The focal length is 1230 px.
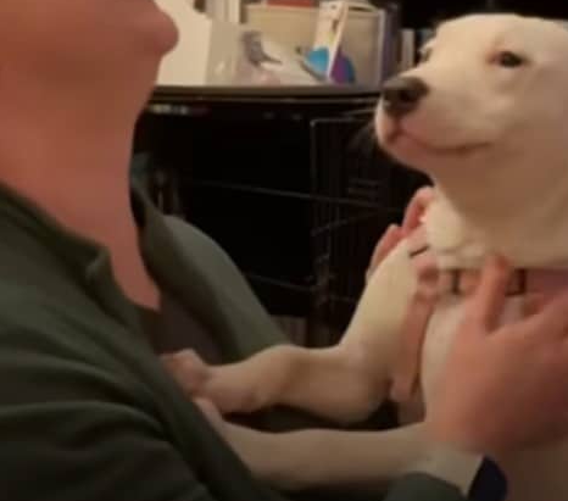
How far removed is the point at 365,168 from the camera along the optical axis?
1.68 m

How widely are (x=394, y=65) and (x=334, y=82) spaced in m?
0.95

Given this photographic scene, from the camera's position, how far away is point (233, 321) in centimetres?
120

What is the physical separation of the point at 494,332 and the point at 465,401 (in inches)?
4.8

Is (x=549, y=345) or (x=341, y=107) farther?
(x=341, y=107)

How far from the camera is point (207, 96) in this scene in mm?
1939

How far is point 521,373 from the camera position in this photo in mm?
982

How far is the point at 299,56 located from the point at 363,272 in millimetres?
869

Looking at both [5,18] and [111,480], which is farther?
[5,18]

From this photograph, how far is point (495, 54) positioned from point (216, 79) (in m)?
1.08

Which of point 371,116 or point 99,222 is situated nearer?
point 99,222

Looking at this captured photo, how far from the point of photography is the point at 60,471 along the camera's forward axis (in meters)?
0.70

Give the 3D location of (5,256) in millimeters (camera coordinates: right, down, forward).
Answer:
(-186, 4, 830)

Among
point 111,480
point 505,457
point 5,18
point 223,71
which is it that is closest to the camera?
point 111,480

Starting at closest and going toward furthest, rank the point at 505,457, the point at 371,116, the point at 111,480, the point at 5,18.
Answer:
the point at 111,480
the point at 5,18
the point at 505,457
the point at 371,116

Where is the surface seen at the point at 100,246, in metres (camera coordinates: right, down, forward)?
(-0.13, 0.00, 0.88)

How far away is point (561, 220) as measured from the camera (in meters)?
1.20

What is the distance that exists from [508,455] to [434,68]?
0.38 m

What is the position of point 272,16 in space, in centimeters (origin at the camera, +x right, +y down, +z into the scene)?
(-2, -49, 258)

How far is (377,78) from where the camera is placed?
108 inches

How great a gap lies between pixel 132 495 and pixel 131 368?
0.37 feet

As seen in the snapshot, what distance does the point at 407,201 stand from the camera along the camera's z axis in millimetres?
1680

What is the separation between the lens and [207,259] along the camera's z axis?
4.11 ft
